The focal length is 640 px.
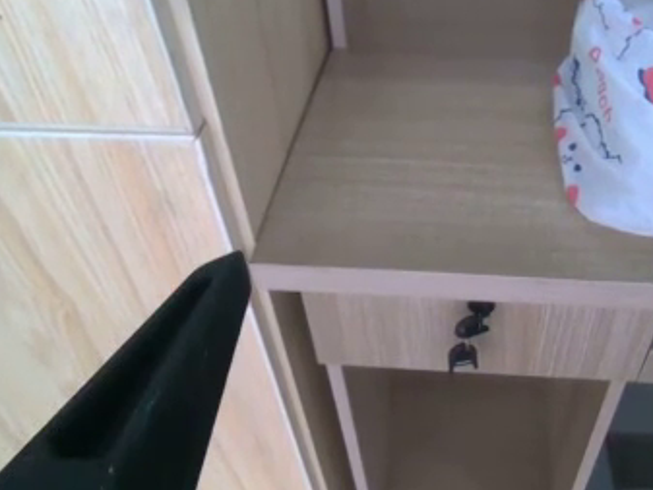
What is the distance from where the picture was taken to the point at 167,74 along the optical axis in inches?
15.26

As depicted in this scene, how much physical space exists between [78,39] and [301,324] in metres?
0.313

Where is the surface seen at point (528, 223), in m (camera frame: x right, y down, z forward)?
(0.157, -0.016, 0.479)

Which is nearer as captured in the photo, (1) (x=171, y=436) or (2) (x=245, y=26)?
(1) (x=171, y=436)

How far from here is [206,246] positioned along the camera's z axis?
47.8cm

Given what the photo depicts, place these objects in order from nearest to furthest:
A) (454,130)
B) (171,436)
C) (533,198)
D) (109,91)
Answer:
(171,436), (109,91), (533,198), (454,130)

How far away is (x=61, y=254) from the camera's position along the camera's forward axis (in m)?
0.510

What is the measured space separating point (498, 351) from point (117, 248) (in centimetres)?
30.9

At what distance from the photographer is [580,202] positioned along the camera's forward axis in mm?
473

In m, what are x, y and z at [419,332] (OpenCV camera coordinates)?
(0.078, 0.073, 0.519)

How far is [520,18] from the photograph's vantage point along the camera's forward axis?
2.291ft

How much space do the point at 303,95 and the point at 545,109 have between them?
22.4 cm

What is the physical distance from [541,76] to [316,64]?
0.726ft

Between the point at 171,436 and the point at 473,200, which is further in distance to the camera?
the point at 473,200

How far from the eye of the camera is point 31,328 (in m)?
0.584

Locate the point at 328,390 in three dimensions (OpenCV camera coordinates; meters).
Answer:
(0.004, 0.167, 0.722)

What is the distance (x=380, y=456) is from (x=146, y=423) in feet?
2.728

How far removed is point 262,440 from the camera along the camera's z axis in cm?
66.7

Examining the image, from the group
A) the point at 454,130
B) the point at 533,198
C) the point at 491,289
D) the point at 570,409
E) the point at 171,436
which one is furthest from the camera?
the point at 570,409

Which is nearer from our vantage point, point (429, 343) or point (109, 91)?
point (109, 91)

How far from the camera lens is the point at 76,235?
0.494m

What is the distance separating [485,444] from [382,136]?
1.870 feet

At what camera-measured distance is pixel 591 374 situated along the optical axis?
0.523 metres
